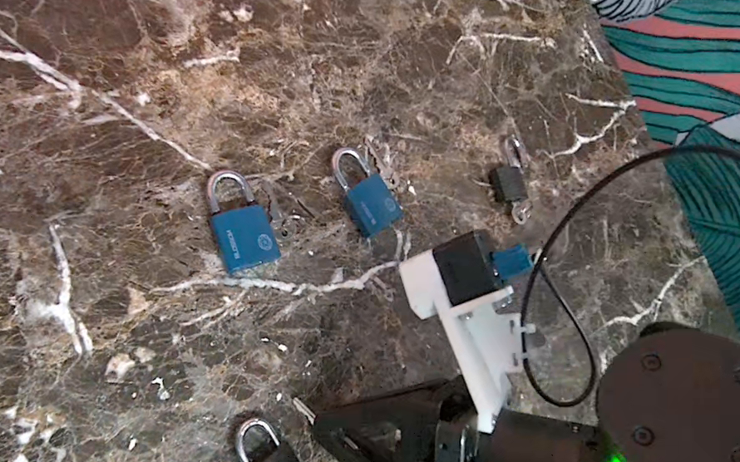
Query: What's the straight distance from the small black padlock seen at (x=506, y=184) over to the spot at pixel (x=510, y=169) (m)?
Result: About 0.014 m, straight-line.
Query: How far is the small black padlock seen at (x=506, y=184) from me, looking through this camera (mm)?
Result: That's 501 mm.
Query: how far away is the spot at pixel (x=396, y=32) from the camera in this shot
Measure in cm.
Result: Approximately 50.5 cm.
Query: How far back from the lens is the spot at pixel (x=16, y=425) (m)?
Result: Depth: 0.255 m.
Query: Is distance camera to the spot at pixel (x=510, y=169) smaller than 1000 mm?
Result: Yep.
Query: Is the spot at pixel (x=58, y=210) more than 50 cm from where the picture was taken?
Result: Nope.
